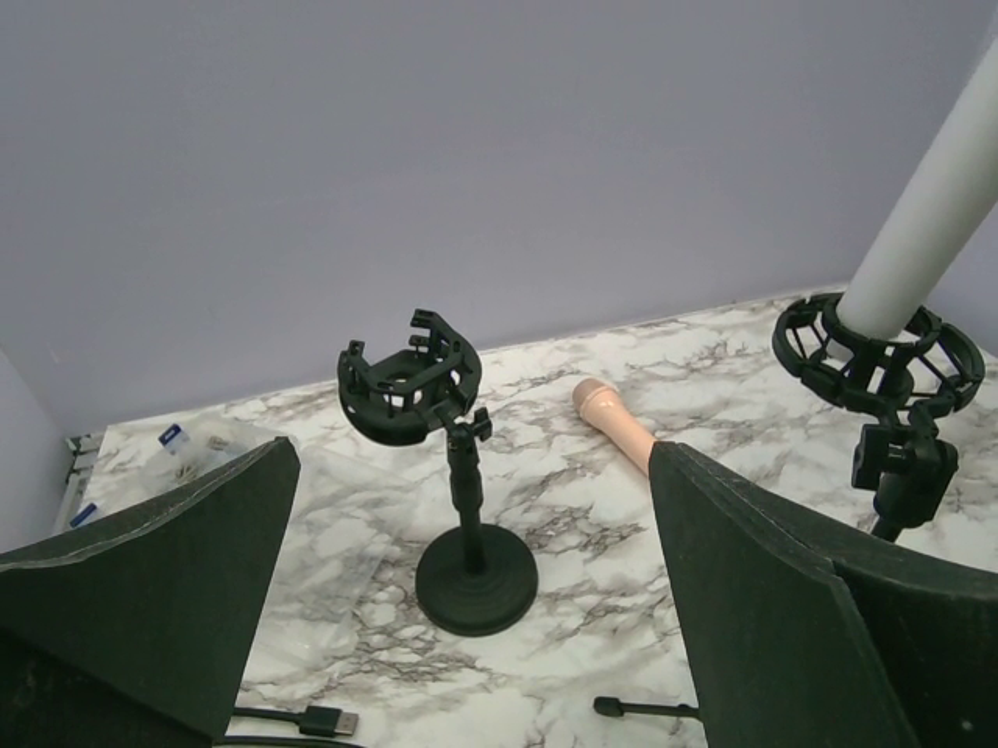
[request] Which way should I jog the tool to line it up with the round-base stand at (465, 603), left or right?
[reply] For the round-base stand at (465, 603), it's left.
[request] Range to the round-base stand at (465, 603)? Use metres.
[reply] The round-base stand at (465, 603) sits about 0.516 meters away.
